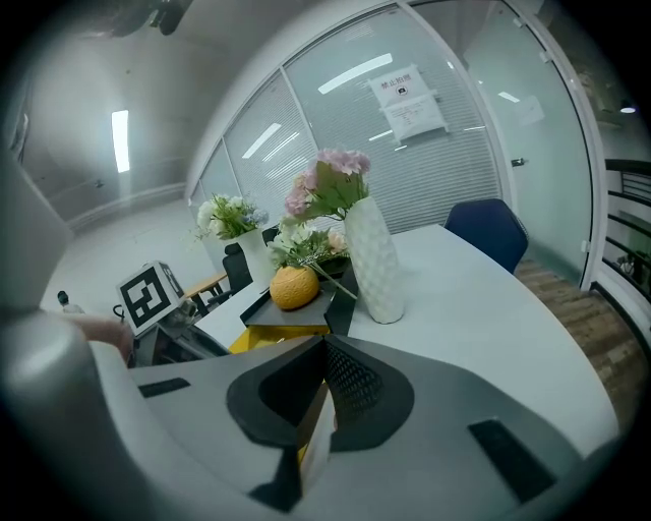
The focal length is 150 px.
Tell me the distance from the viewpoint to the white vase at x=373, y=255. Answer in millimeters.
The white vase at x=373, y=255 sits about 206 mm away.
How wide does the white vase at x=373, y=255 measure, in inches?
2.7 in wide.
